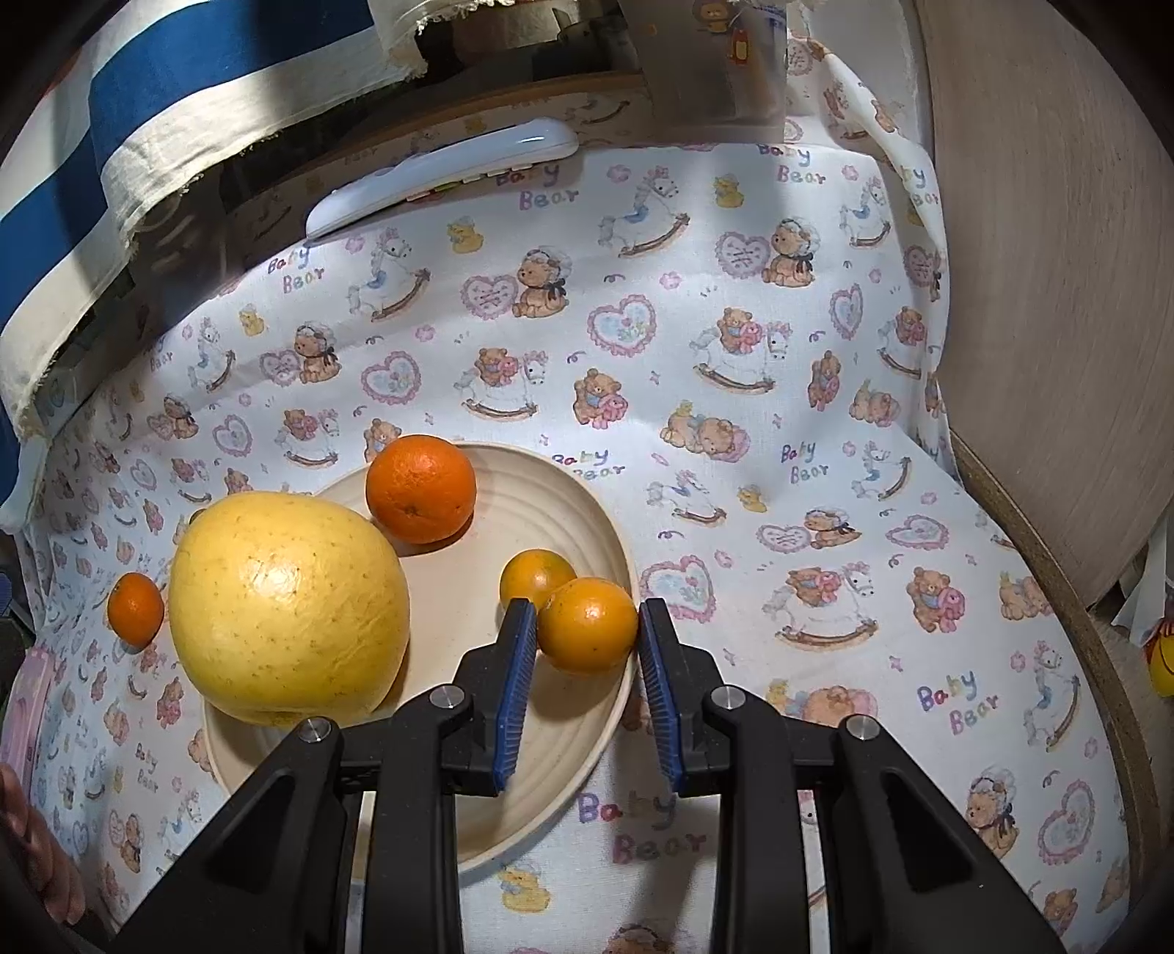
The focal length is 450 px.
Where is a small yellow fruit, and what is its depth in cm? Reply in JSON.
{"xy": [588, 617], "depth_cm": 11.1}
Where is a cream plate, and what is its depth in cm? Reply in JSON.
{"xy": [527, 501], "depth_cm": 20.0}
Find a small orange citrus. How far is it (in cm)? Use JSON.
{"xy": [422, 481], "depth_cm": 17.5}
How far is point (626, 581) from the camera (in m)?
0.146
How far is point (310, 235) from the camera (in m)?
0.166
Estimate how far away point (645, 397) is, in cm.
24.1
